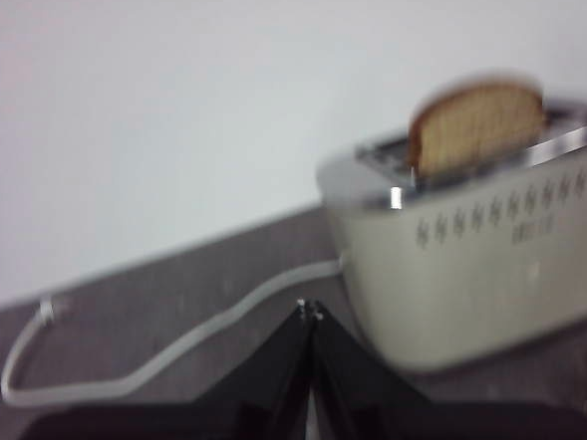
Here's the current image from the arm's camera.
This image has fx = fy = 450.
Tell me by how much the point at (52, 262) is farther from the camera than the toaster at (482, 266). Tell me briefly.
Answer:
The point at (52, 262) is farther by 44.6 centimetres.
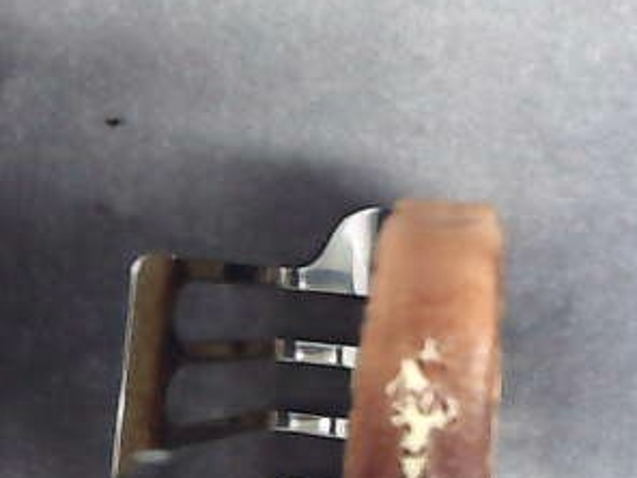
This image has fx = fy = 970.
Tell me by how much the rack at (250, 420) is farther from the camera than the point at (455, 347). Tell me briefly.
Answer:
The rack at (250, 420) is farther by 15.1 centimetres.
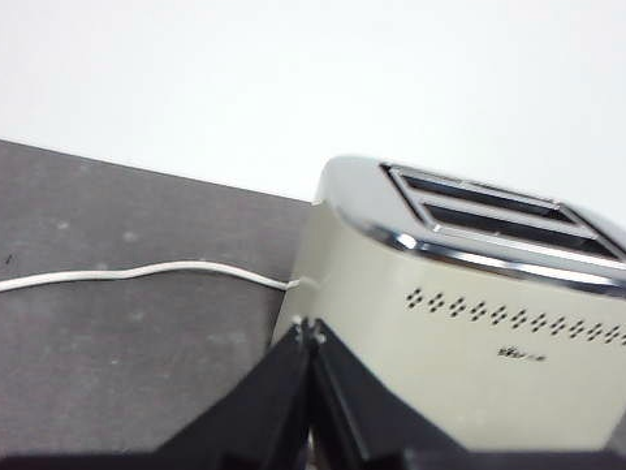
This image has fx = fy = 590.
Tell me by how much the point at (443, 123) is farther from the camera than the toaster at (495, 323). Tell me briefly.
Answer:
The point at (443, 123) is farther by 47.5 centimetres.
